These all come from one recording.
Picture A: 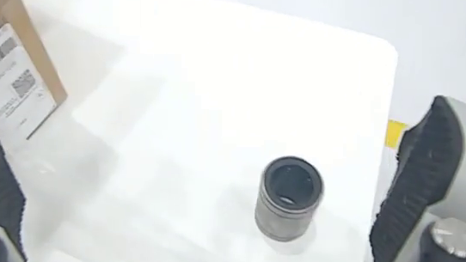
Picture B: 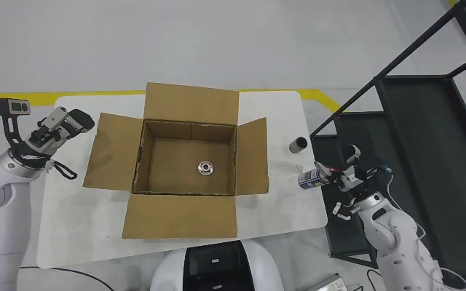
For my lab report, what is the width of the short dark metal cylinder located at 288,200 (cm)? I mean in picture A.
about 4.8 cm
